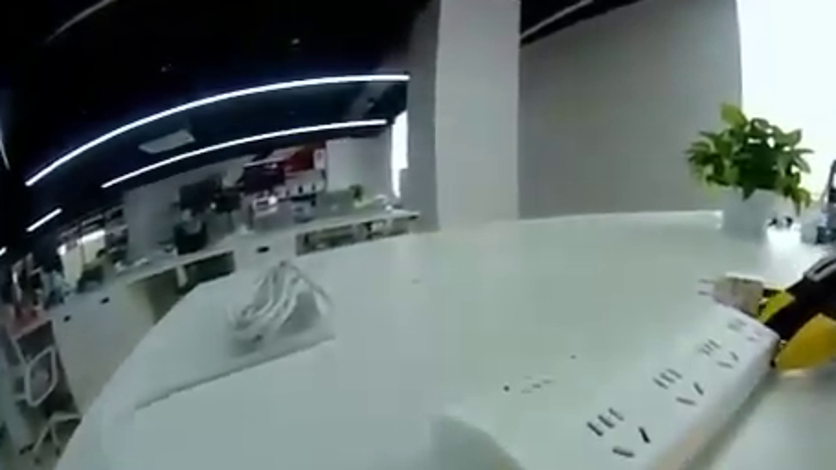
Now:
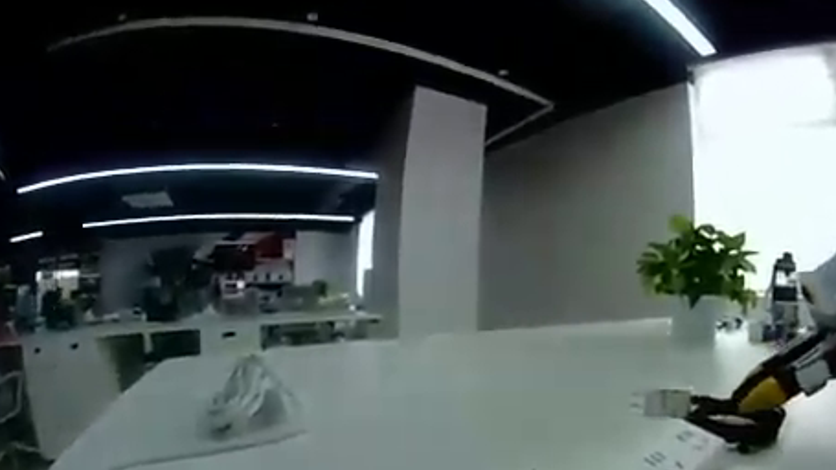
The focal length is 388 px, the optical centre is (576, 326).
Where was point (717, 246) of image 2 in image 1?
[771, 141]
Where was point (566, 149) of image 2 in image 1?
[607, 42]
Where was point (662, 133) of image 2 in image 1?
[707, 29]
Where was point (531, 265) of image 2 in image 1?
[573, 157]
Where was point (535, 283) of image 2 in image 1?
[577, 175]
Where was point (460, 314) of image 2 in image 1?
[500, 207]
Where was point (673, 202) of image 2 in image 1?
[720, 99]
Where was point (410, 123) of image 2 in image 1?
[439, 23]
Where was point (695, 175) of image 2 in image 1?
[744, 72]
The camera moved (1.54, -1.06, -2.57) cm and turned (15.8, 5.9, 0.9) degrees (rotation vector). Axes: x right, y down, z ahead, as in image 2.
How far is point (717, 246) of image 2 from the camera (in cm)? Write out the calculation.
In image 1: (771, 141)
Lens distortion: too large to triangulate
Depth by eye: about 92.0 cm
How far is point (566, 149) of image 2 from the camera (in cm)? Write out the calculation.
In image 1: (607, 42)
Lens distortion: too large to triangulate
Depth by eye: about 300.4 cm
